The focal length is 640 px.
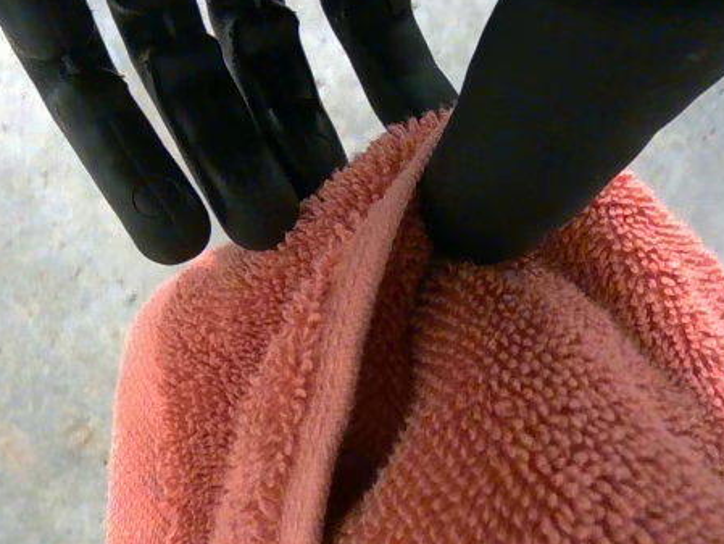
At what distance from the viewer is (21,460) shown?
572mm

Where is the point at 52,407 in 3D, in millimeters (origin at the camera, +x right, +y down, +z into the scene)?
(-294, 129, 589)

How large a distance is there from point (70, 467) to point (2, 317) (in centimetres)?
15.8

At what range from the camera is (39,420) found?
22.95 inches

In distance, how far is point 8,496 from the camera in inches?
22.16

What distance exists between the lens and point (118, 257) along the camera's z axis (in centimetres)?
63.7

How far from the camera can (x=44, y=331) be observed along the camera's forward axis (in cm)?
60.1

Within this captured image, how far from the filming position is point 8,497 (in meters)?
0.562

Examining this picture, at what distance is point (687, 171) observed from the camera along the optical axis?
0.891 metres

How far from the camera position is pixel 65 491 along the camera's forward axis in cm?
57.7

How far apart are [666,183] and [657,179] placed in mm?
16

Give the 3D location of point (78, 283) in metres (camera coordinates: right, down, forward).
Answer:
(-0.284, 0.011, 0.620)

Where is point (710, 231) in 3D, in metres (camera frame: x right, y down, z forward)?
(0.473, -0.055, 0.878)

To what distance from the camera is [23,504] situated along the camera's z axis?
1.854 ft

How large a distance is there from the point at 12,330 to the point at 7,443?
0.105 metres
